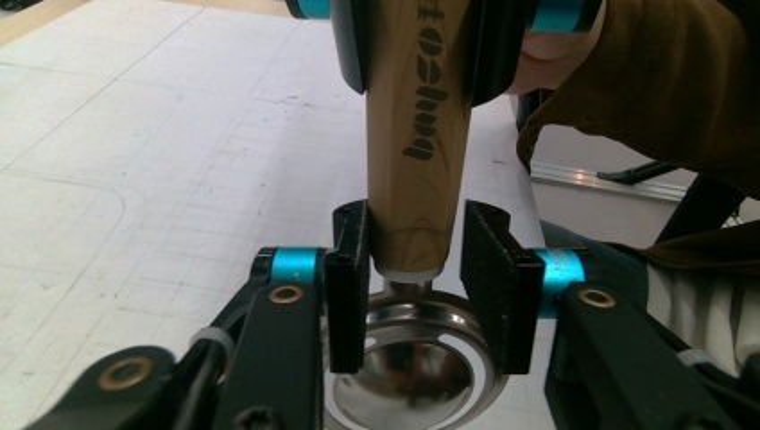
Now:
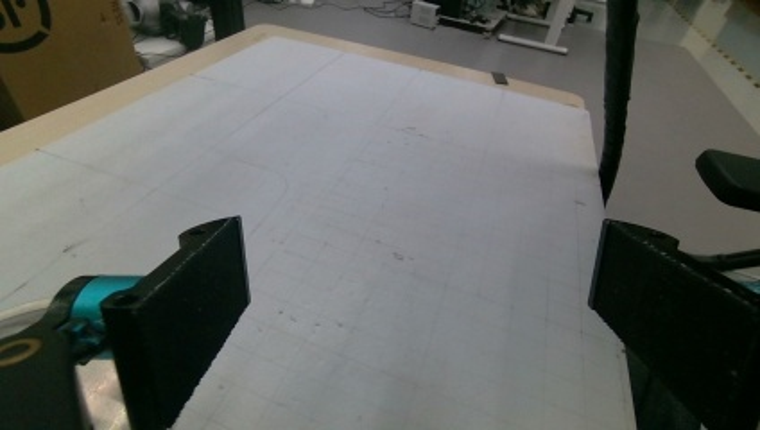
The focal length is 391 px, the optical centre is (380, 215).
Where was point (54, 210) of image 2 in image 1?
out of view
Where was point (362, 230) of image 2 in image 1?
[233, 251]
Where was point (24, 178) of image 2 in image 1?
out of view
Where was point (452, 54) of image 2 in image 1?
out of view
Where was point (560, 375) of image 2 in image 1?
[498, 402]
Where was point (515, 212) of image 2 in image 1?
hidden
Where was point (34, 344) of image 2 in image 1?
on the gripper
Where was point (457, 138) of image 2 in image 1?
[351, 102]
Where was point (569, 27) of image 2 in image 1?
out of view
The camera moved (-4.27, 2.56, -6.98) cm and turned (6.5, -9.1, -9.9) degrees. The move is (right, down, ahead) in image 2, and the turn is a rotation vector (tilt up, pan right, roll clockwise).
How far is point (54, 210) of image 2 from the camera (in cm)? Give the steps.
Match in image 1: out of view, so can't triangulate
Depth by eye ≈ 29.9 cm
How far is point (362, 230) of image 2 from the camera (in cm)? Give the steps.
Match in image 1: (233, 251)
Lens distortion: small
With the camera's turn undone = (233, 251) rotated by (-6.5, 9.1, 9.9) degrees = (291, 274)
Shift in x = 291 − 362 = -71 px
Pixels from centre = 291 − 380 = -89 px
Depth = (focal length × move right − pixels from centre × move ahead) ÷ shift = (391 × (-4.27) − (-89) × (-6.98)) ÷ (-71) = (-1669.57 − 621.22) ÷ (-71) = -2290.79 ÷ (-71) = 32.3 cm
